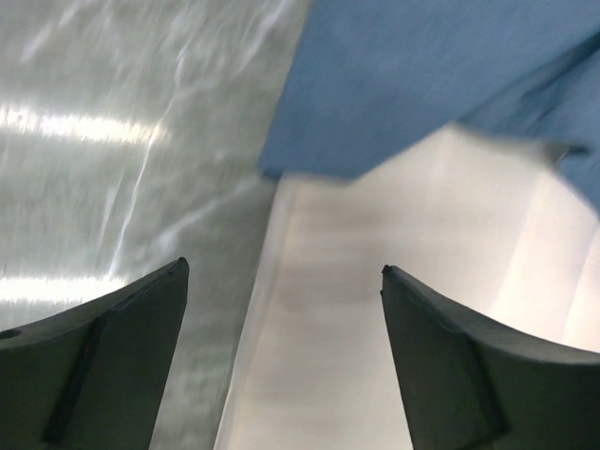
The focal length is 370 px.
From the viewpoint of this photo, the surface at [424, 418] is 0.099 m away.
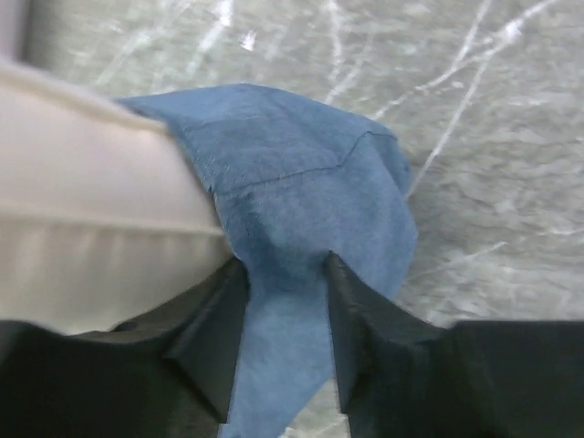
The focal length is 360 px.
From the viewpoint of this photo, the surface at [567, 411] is 0.029 m away.
